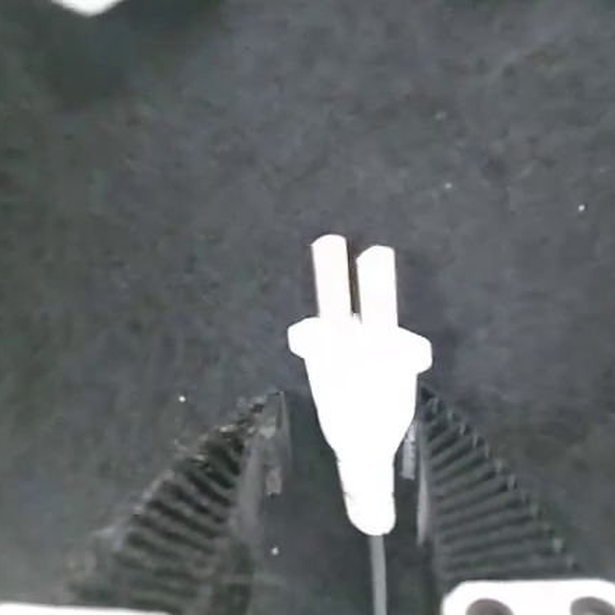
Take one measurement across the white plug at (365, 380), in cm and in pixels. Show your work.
Actual span ≈ 2.1 cm
Edge pixels: (313, 399), (431, 358)
Span in pixels = √((431 - 313)² + (399 - 358)²) = 125 px
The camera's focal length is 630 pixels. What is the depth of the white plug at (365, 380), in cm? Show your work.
Depth = focal length · actual span / span in pixels = 630 · 2.1 / 125 = 10.6 cm
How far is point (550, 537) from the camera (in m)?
0.087
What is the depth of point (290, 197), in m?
0.105
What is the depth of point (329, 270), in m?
0.101
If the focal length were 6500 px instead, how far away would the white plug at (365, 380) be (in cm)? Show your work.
Depth = focal length · actual span / span in pixels = 6500 · 2.1 / 125 = 109.2 cm
